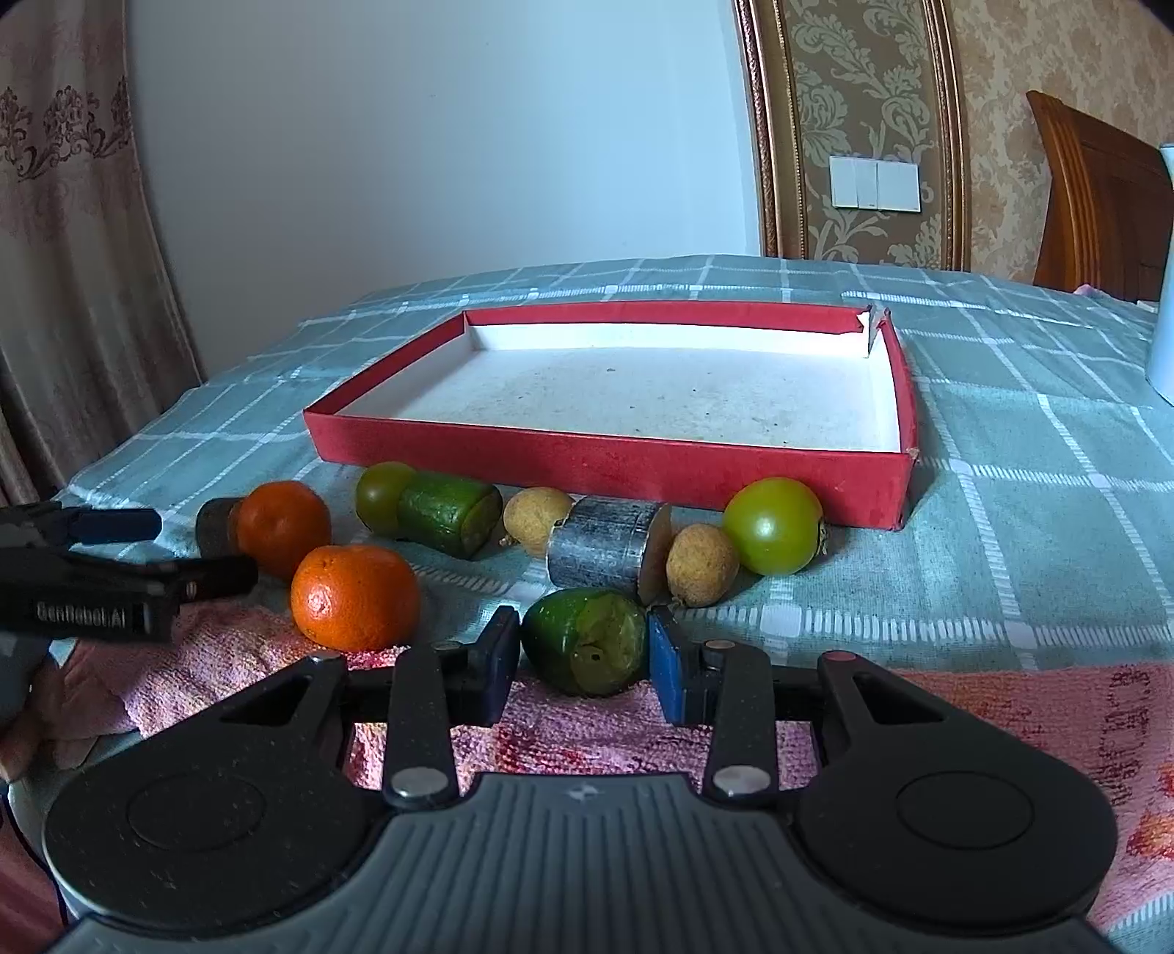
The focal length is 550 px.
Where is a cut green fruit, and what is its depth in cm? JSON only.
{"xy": [587, 640], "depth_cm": 12.9}
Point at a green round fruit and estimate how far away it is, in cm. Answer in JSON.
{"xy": [773, 525], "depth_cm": 17.2}
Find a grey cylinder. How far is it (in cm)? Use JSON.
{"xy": [605, 552], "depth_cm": 17.0}
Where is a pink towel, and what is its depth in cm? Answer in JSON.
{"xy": [587, 726], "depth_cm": 13.6}
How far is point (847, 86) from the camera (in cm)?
64.1
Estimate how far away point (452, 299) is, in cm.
62.1
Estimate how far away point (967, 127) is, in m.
0.65
